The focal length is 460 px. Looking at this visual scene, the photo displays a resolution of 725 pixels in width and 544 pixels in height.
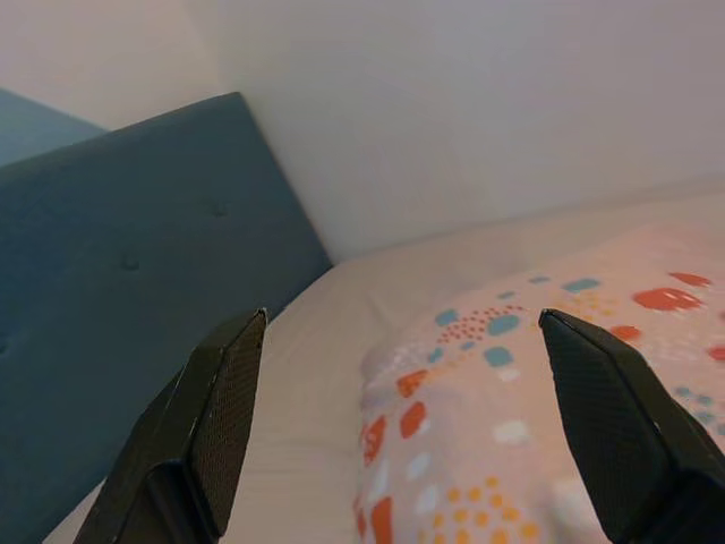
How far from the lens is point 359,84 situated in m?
0.878

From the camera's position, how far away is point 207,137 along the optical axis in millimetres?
930

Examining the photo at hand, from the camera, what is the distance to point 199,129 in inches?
36.12

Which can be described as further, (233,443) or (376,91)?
(376,91)

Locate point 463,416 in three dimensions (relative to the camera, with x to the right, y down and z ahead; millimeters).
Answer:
(60, 88, 268)

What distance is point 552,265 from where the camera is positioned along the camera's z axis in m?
0.414

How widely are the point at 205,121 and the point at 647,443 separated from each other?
0.986 meters

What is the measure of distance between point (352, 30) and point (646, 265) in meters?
0.694

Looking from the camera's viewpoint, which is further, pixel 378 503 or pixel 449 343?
pixel 449 343

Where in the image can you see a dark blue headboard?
[137, 261]

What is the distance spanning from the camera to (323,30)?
861mm

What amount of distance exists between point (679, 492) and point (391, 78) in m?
0.868

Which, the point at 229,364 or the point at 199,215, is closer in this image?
the point at 229,364

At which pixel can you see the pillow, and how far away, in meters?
[510,455], 0.223 meters

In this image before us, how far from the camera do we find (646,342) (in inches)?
10.13

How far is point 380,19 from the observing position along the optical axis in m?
0.811

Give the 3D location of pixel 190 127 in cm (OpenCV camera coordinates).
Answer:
(-33.6, -27.3, 90.1)

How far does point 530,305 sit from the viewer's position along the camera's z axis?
356 millimetres
